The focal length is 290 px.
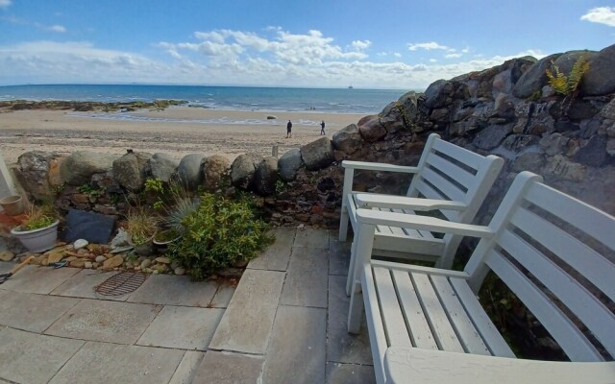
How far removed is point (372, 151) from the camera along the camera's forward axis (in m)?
2.95

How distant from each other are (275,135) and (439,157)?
40.2 feet

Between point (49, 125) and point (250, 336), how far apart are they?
20.0 metres

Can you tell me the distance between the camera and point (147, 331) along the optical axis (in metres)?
1.93

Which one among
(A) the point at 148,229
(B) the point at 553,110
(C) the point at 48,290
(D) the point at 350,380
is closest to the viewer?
(D) the point at 350,380

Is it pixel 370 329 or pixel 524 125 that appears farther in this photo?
pixel 524 125

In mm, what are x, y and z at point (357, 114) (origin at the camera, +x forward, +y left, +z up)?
(25469, -4416, 6771)

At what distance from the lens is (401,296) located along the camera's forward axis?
1.42 metres

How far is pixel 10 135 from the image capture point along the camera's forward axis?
12.4m

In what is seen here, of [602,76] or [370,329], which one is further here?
[602,76]

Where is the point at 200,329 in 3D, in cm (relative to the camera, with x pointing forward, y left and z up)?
(194, 72, -92)

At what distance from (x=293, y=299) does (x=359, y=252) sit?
30.5 inches

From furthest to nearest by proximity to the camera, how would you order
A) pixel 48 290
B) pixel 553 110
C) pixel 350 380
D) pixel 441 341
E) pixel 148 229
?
pixel 148 229
pixel 48 290
pixel 553 110
pixel 350 380
pixel 441 341

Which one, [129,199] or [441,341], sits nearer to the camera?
[441,341]

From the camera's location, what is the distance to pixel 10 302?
218 cm

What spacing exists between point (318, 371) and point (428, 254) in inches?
39.0

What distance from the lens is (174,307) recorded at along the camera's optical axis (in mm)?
2146

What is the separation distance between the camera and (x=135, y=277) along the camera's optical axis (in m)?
2.50

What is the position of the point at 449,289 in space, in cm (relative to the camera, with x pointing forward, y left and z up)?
(150, -73, -50)

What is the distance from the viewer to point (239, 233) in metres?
2.61

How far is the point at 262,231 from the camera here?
294cm

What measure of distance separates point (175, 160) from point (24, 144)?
1189 centimetres

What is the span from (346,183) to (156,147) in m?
10.2
